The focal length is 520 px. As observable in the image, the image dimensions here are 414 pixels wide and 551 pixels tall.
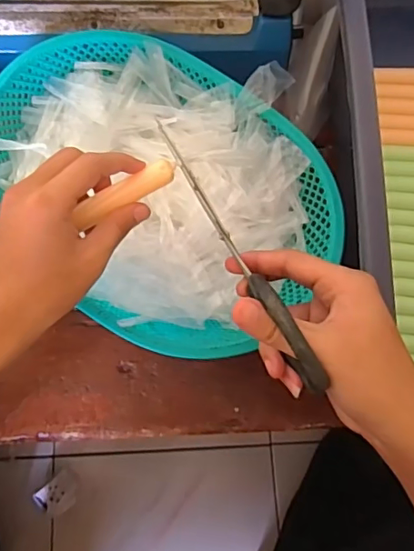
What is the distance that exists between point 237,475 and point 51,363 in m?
0.399

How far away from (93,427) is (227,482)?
0.358 metres

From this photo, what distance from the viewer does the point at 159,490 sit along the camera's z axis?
2.466 feet

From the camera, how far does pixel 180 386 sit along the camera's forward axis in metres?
0.477

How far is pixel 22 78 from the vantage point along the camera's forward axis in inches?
16.58

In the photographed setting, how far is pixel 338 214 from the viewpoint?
417 millimetres

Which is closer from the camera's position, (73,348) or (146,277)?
(146,277)

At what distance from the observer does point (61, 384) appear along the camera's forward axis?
1.525 feet

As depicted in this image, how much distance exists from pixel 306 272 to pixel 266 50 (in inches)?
10.87

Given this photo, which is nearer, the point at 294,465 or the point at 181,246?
the point at 181,246

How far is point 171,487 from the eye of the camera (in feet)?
2.472

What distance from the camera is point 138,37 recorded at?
438mm

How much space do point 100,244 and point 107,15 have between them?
0.854ft

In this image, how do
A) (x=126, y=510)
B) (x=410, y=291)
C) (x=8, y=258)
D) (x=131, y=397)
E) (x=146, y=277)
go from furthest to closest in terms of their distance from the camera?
(x=126, y=510) > (x=410, y=291) > (x=131, y=397) > (x=146, y=277) > (x=8, y=258)

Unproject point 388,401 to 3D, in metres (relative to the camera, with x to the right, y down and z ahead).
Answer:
(0.092, 0.063, 0.282)

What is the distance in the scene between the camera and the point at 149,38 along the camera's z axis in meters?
0.439

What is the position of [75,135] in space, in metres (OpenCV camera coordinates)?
(-0.108, -0.115, 0.405)

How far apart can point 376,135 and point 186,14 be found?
216 mm

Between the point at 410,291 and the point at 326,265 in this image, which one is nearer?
the point at 326,265

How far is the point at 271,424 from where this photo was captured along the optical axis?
48.4cm

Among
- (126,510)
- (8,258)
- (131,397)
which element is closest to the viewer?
(8,258)

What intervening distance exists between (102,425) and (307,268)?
0.249m

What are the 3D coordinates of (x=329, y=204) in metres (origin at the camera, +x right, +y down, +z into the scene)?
(0.098, -0.059, 0.423)
